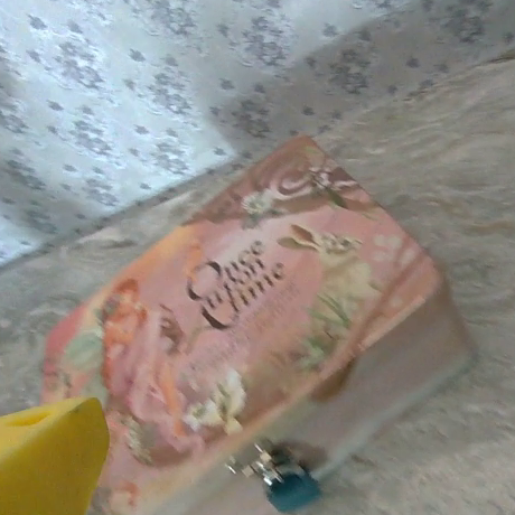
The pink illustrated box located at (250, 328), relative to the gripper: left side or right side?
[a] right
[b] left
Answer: b
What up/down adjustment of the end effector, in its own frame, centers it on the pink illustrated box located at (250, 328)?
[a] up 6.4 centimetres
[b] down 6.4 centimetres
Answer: b
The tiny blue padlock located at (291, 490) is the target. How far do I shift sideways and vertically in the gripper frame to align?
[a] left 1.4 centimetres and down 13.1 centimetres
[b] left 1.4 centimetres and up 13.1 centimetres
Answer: a
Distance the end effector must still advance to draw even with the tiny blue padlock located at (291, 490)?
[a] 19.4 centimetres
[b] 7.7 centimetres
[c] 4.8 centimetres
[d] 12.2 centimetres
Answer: b
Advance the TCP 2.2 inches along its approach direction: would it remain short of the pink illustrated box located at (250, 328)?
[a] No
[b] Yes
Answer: b
